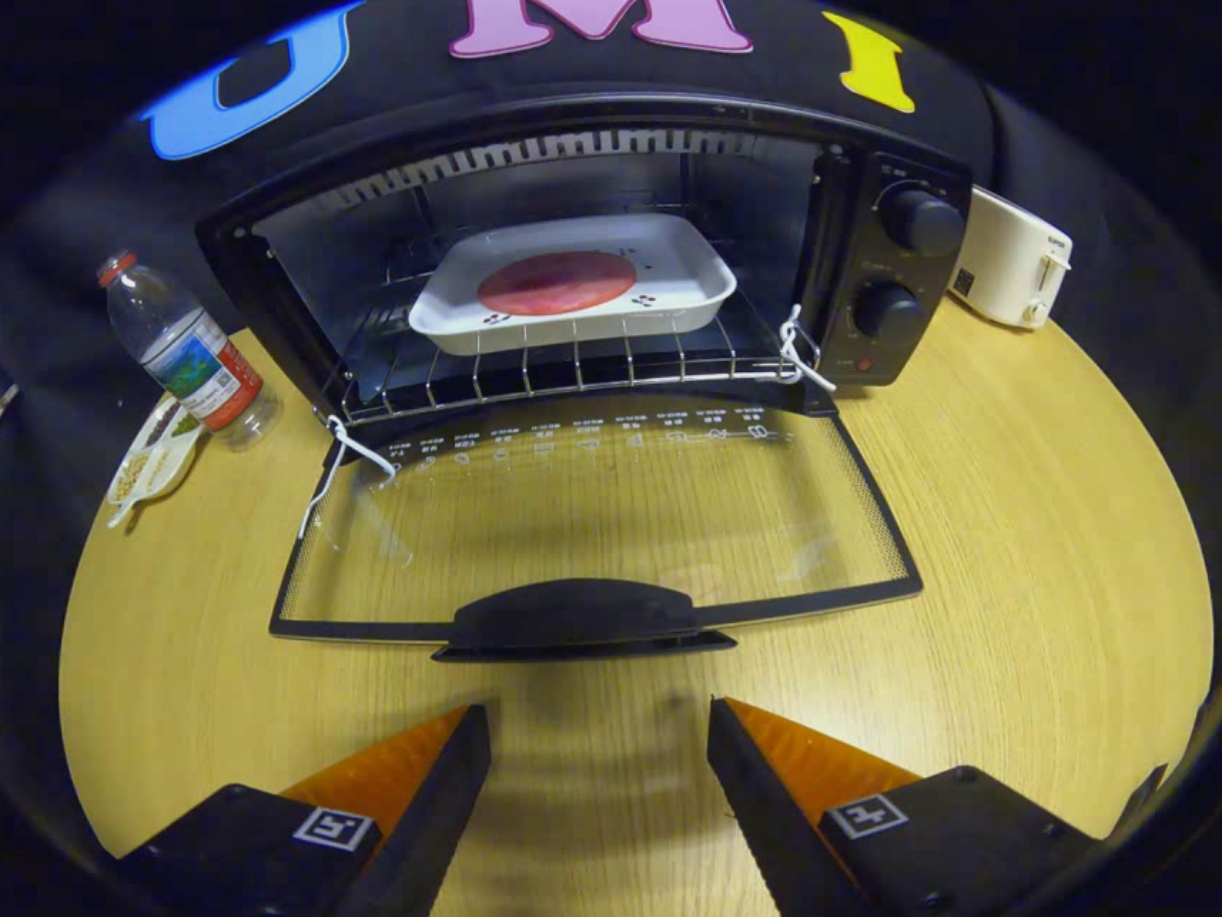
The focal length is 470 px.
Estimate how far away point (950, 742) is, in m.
0.14
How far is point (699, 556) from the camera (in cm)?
20.3
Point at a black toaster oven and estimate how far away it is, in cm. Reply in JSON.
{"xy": [899, 265], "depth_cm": 15.0}
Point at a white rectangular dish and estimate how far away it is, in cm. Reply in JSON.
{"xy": [573, 287], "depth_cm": 19.2}
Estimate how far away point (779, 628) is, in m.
0.18
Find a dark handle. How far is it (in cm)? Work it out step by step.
Location: (578, 622)
Edges: (451, 623), (699, 614)
Apparent size = √((699 - 451)² + (623 - 614)²) = 248 px
Real size ≈ 9.9 cm
Depth = focal length · real size / apparent size = 470 · 9.9 / 248 = 18.8 cm
